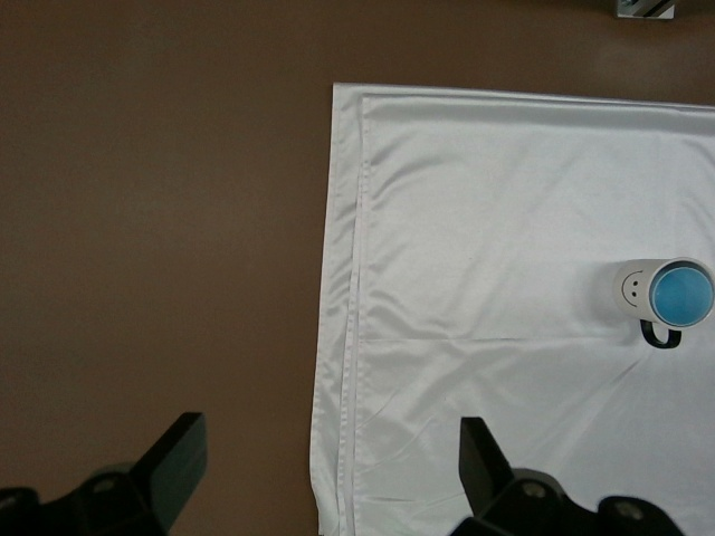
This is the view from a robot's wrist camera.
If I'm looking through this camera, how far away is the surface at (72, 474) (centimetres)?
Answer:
roughly 65 cm
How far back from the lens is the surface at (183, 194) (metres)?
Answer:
roughly 0.64 m
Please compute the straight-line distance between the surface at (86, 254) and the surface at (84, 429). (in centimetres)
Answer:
roughly 27 cm
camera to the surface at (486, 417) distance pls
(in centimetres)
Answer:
roughly 65 cm
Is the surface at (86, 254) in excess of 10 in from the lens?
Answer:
yes
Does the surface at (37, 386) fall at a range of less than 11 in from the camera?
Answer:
no
